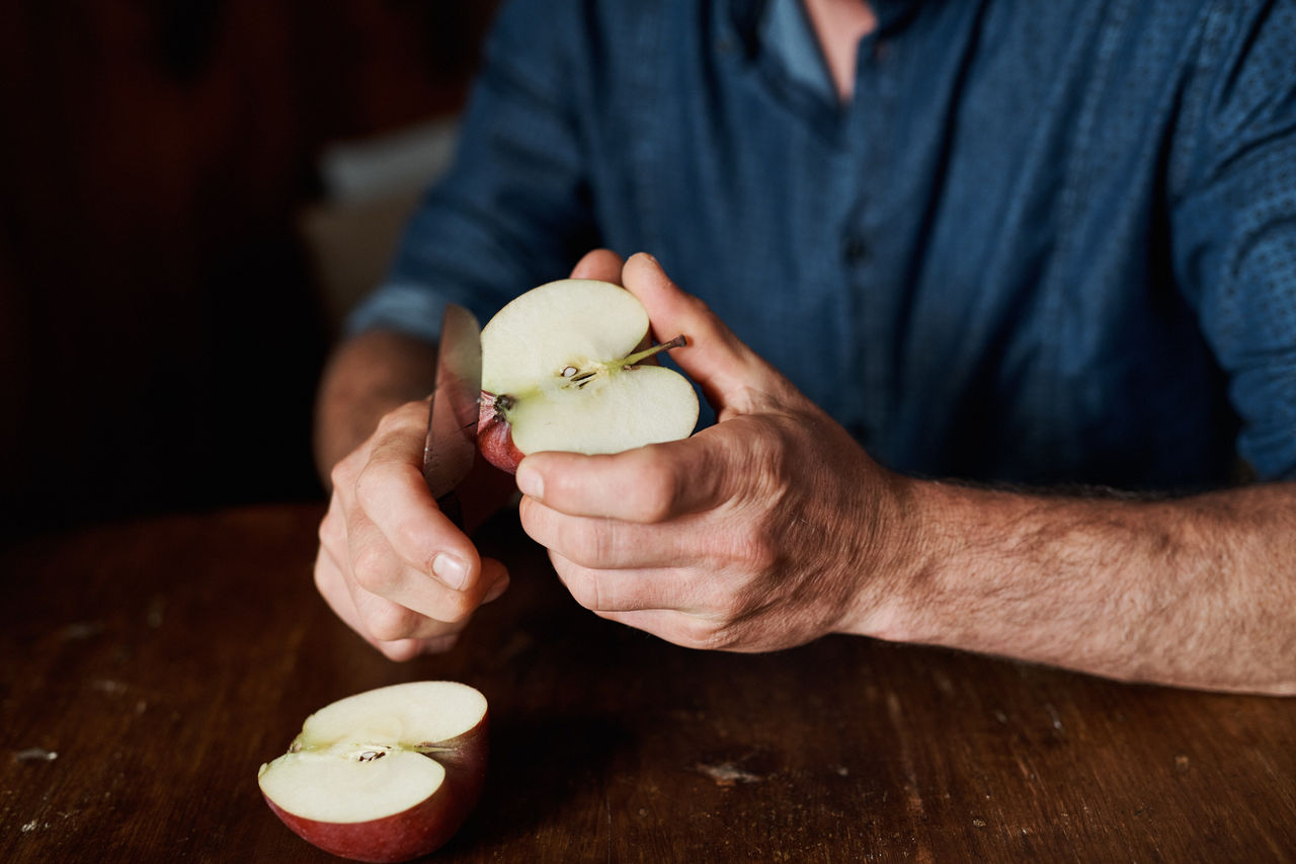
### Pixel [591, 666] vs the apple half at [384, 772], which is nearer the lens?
the apple half at [384, 772]

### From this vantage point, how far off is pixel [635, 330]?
approx. 444 mm

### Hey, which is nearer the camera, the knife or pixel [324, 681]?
the knife

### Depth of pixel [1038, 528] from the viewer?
approx. 505 mm

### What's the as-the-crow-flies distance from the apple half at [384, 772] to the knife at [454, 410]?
approx. 119 mm

